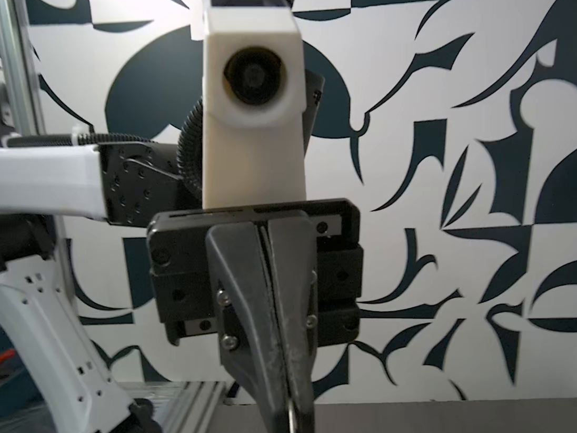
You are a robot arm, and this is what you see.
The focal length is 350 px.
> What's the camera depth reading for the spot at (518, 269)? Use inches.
25
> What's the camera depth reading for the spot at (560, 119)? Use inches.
24
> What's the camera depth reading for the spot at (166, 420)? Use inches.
24
